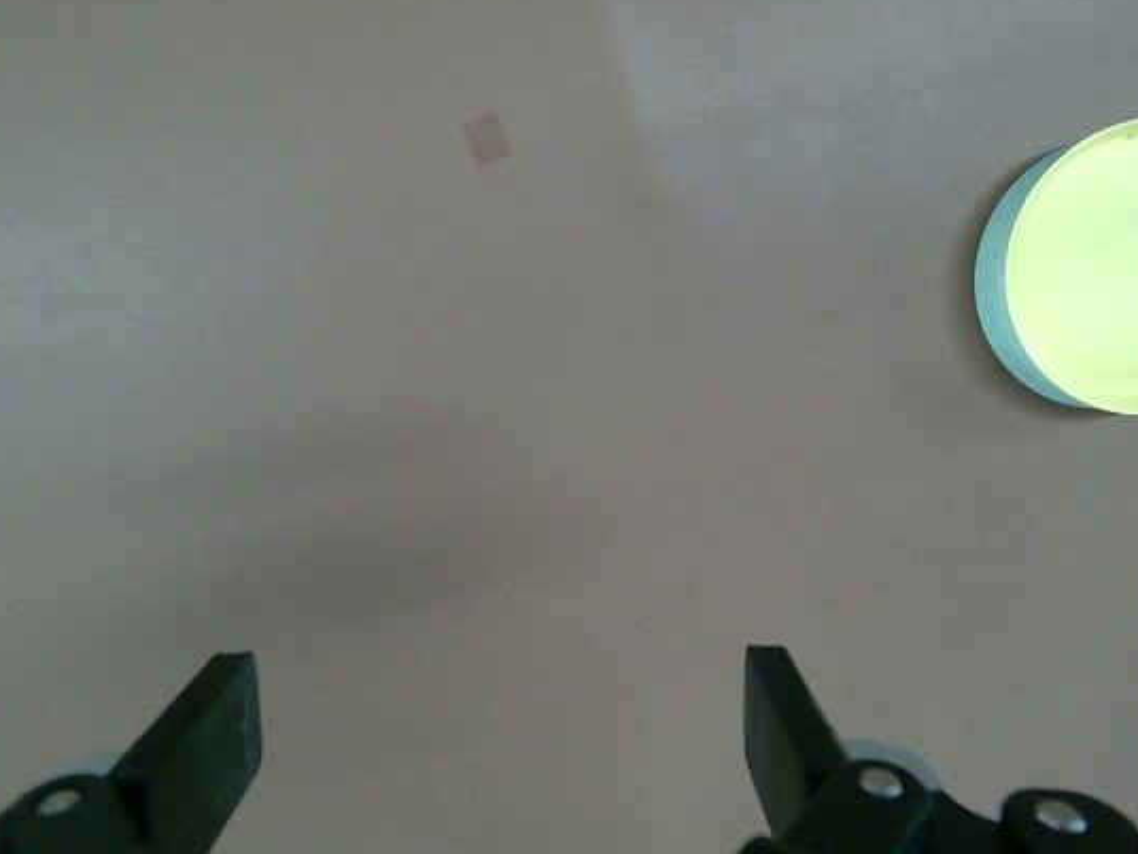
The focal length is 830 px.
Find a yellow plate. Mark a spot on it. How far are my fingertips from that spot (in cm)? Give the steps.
Where the fingertips would meet: at (504, 664), depth ≈ 16.4 cm
Yellow plate: at (1117, 249), depth ≈ 52.9 cm
Ahead = object depth − fingertip depth = 52.9 − 16.4 = 36.5 cm
Right of the fingertips ≈ 37.4 cm
Down from the fingertips ≈ -13.0 cm
Total distance = √(ahead² + right² + down²) = √(36.5² + 37.4² + (-13.0)²) = 53.9 cm
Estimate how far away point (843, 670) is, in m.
0.581
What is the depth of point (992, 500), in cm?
56.3
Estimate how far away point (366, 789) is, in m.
0.602
